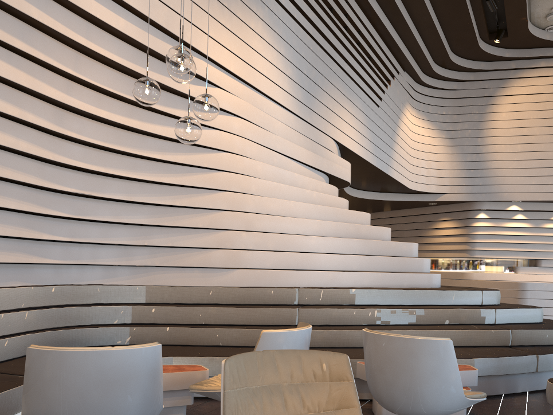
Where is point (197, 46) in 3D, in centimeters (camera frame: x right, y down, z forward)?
(-65, -132, 434)

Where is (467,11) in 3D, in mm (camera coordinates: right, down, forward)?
(3414, -3484, 9554)

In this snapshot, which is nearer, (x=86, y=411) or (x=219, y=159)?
(x=86, y=411)

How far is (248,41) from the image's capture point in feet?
16.7

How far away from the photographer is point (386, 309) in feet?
16.1

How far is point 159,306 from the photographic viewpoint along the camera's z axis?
14.6 feet

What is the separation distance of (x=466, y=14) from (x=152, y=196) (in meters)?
7.73

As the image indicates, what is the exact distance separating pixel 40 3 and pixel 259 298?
9.45 feet

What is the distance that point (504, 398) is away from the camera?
4.35 m

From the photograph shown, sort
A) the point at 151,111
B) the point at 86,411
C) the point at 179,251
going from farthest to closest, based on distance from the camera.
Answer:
the point at 179,251 → the point at 151,111 → the point at 86,411

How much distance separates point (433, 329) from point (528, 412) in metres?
1.09

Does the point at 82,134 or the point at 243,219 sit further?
the point at 243,219

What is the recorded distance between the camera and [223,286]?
4.69 m

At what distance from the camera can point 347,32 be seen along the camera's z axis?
7735 mm

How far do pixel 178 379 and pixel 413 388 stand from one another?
1.59 m

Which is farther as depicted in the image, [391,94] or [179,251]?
[391,94]

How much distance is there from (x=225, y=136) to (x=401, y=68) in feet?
23.2

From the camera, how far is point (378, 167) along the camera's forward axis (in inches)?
356

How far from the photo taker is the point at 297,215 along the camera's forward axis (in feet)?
17.5

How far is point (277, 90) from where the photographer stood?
5.61 m

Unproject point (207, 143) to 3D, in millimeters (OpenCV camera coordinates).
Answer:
(-620, -569, 4600)

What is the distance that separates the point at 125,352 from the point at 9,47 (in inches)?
81.3

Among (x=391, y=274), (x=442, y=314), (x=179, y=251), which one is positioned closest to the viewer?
(x=179, y=251)
